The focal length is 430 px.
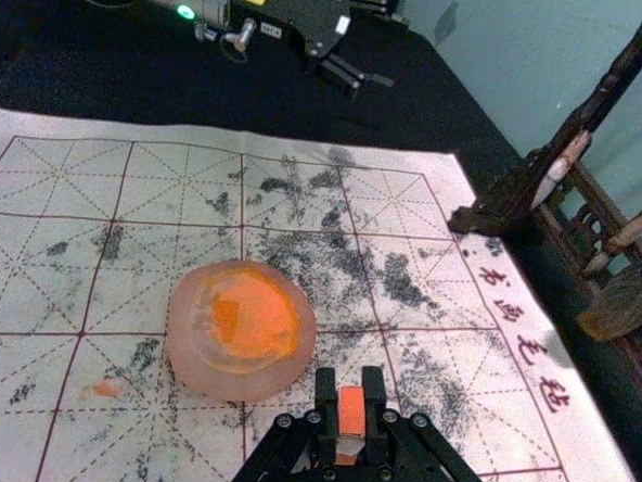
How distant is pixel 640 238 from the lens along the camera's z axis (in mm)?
273

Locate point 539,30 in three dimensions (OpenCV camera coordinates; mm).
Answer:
(275, -264, 529)

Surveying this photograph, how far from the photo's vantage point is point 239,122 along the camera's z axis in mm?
461

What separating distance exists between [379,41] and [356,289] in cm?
55.6

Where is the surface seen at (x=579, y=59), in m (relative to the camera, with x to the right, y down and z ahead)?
(0.289, -0.203, 0.469)

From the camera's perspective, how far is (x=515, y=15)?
0.571 m

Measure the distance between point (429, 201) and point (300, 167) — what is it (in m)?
0.136

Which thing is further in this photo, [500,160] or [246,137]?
[500,160]

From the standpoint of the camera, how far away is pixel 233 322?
27.6 centimetres

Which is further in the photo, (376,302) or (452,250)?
(452,250)

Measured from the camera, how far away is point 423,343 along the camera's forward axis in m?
0.311

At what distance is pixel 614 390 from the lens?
31.3 cm

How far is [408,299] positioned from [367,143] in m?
0.218

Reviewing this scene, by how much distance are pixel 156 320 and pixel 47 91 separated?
300 millimetres

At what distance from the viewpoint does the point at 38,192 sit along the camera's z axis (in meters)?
0.336

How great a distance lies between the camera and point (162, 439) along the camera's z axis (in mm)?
232

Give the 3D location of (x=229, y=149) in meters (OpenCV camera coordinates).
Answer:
(-0.090, -0.090, 0.423)

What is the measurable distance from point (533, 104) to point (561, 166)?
253 mm

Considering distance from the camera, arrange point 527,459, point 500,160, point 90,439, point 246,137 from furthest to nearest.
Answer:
point 500,160
point 246,137
point 527,459
point 90,439

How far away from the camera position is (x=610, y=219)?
0.950 ft

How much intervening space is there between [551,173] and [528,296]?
10.7 cm

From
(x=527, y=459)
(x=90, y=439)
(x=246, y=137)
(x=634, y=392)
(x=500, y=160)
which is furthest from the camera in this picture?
(x=500, y=160)
